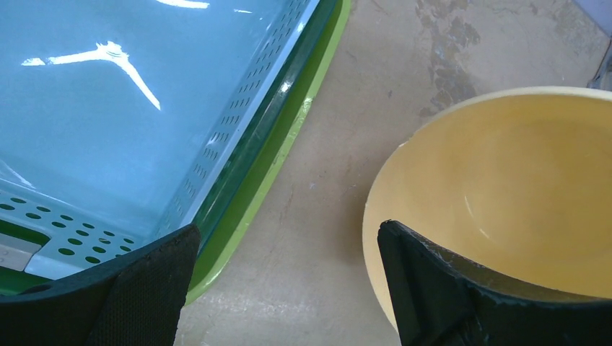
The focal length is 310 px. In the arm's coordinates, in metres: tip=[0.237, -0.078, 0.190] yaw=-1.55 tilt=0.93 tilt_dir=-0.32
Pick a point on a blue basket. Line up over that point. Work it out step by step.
Blue basket: at (136, 79)
Going straight down, the gripper lands at: (247, 210)
Error right in the image ~ -0.084 m
Error up in the image ~ 0.114 m
Image right, in the arm's axes = (cos(yaw), sin(yaw)) = (cos(-1.55), sin(-1.55)) = (0.021, -1.000)
Image up, in the arm's axes = (-sin(yaw), cos(yaw)) = (1.000, 0.021)
Move = error right * image right + error up * image up = -0.084 * (0.021, -1.000) + 0.114 * (1.000, 0.021) = (0.112, 0.086) m
Goal = tip + move = (0.237, -0.078) + (0.112, 0.086) = (0.349, 0.008) m
Distance to move = sqrt(0.112**2 + 0.086**2) = 0.141 m
Lined up before moving (within 0.02 m)? 0.141 >= 0.02, so no
